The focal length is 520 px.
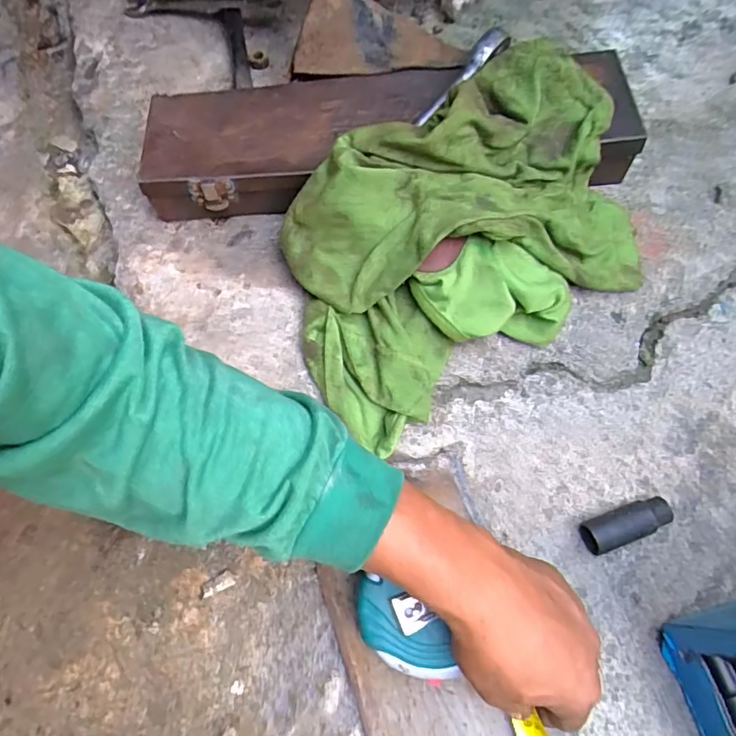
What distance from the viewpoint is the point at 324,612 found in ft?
1.26

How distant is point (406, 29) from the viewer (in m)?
0.44

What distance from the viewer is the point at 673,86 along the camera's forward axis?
1.751ft

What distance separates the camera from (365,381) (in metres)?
0.40

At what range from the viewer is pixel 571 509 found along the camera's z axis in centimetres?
40.7

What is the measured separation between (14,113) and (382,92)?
0.43 metres

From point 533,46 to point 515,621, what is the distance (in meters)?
0.42

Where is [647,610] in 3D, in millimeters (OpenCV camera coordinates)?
(207, 179, 381)

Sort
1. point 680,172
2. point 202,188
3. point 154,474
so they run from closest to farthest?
point 154,474 < point 202,188 < point 680,172

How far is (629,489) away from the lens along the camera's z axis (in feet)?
1.35

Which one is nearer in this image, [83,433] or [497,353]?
[83,433]

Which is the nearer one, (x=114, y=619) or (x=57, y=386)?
(x=57, y=386)

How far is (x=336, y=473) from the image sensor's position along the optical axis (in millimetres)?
273

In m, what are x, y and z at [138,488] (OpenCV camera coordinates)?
(-0.121, 0.064, 0.272)

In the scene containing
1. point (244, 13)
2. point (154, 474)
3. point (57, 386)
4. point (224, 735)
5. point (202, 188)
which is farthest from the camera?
point (244, 13)

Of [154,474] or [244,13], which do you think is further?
[244,13]

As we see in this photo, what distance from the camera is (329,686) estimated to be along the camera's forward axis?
37.0 centimetres

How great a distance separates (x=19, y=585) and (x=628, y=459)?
498 millimetres

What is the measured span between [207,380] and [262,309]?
17.6cm

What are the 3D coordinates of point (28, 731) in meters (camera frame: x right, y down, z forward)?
(-0.242, 0.259, 0.368)

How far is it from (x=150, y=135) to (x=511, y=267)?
329 mm

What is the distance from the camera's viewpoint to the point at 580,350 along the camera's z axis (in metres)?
0.42

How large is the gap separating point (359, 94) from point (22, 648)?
20.68 inches
